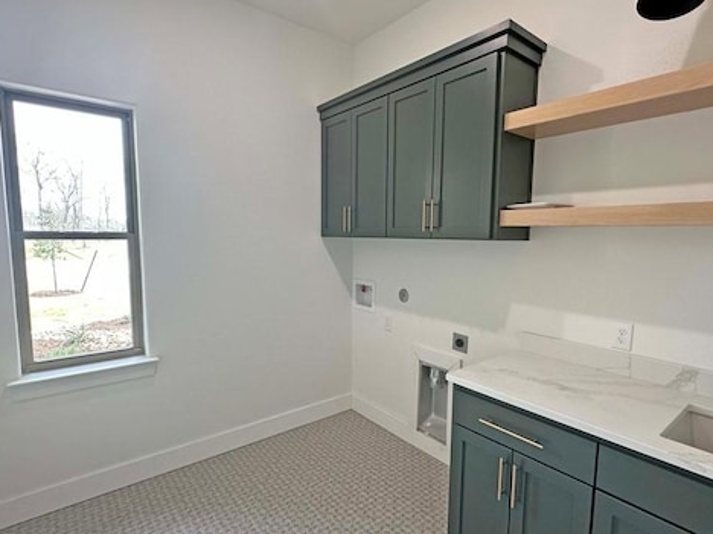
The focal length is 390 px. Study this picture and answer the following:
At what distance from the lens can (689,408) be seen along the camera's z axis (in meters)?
1.43

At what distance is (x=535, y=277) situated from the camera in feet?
6.84

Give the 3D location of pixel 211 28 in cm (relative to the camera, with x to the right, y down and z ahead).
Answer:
(-91, -151, 258)

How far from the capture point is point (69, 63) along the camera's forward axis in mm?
2147

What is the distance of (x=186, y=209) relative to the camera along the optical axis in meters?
2.56

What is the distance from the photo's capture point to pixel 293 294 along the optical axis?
306 cm

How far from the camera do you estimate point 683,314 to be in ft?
5.17

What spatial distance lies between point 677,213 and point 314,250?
7.59 ft

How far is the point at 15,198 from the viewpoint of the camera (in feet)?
6.88

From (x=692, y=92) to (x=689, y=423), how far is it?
1.21 meters

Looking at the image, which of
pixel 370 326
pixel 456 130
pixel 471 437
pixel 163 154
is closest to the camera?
pixel 471 437

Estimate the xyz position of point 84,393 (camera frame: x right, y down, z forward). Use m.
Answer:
(-1.53, 0.72, 2.29)

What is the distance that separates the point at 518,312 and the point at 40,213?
2643 mm

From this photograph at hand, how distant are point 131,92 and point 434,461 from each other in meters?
2.96

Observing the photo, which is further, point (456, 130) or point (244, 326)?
point (244, 326)

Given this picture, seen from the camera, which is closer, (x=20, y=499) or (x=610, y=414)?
(x=610, y=414)

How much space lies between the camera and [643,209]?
4.70ft

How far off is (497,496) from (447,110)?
1.85 metres

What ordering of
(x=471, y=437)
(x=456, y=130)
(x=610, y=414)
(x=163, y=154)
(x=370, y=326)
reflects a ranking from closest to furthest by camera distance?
(x=610, y=414) → (x=471, y=437) → (x=456, y=130) → (x=163, y=154) → (x=370, y=326)

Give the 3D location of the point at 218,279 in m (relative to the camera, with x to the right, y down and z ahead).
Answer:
(-0.93, 0.09, 2.72)

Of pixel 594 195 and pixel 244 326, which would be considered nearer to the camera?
pixel 594 195

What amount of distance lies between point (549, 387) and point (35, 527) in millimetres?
2661

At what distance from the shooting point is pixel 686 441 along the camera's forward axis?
4.76 feet
